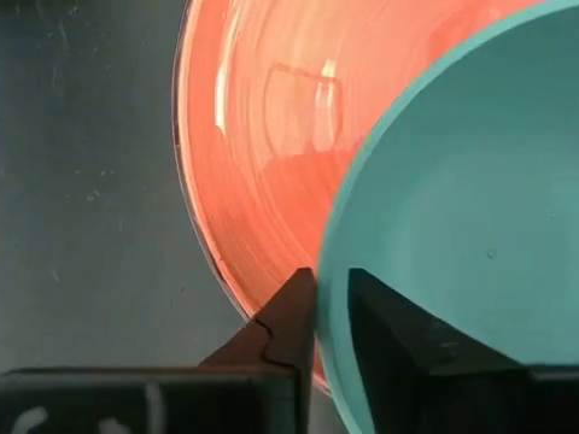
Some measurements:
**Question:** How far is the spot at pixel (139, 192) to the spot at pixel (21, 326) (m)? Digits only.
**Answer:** 0.094

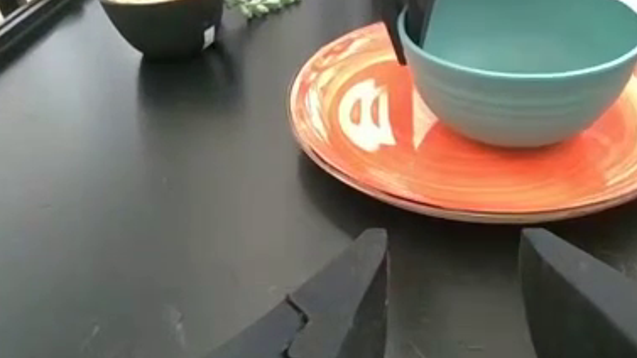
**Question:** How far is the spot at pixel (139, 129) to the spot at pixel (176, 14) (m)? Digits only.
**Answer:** 0.115

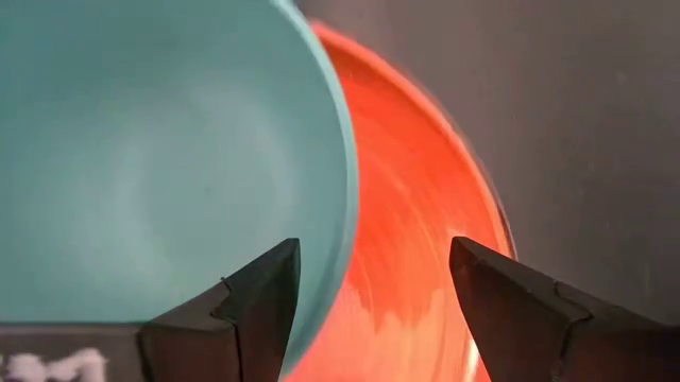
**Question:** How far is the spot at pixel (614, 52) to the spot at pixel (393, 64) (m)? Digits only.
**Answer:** 0.106

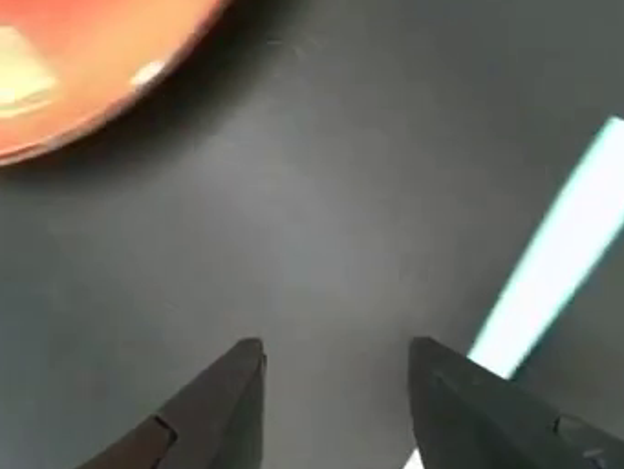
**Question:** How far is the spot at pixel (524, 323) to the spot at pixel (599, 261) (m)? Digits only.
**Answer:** 0.032

